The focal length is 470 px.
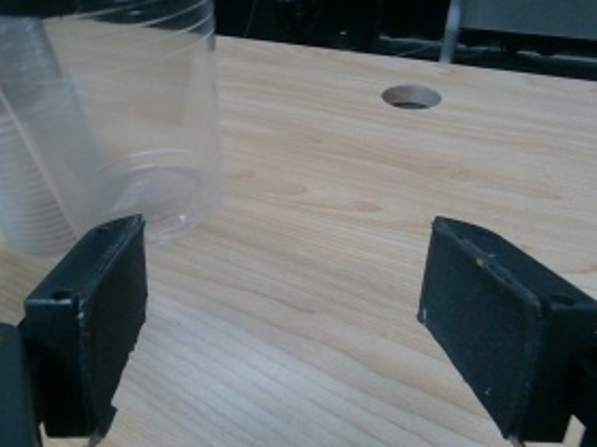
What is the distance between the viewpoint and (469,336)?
0.091 meters

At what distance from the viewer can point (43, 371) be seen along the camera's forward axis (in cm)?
6.6

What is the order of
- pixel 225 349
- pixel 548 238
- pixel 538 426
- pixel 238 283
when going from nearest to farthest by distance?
pixel 538 426 < pixel 225 349 < pixel 238 283 < pixel 548 238

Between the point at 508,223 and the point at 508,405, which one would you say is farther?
the point at 508,223

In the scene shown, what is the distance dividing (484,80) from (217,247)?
0.314 metres

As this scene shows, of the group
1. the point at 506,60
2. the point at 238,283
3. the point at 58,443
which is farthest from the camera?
the point at 506,60

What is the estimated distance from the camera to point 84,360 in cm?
6.7

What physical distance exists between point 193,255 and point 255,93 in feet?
0.735

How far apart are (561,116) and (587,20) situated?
1332mm

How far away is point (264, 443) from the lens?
187mm

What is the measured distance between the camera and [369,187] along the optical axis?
32.2cm

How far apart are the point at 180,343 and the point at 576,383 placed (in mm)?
182

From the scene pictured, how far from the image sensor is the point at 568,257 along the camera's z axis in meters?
0.271

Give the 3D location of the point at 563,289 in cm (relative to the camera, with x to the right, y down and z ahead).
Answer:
(4.0, 1.0, 7.7)

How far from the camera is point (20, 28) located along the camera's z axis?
10.2cm

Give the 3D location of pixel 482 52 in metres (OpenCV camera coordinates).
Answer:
(0.728, -0.686, 1.973)

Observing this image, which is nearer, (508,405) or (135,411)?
(508,405)

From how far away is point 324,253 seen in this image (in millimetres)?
272

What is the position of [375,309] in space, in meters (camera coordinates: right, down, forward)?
(0.038, 0.043, 0.241)

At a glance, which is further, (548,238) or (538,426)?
(548,238)

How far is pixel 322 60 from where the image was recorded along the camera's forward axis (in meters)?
0.499

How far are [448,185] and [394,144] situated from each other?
0.196 feet

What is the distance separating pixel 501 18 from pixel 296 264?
5.169ft
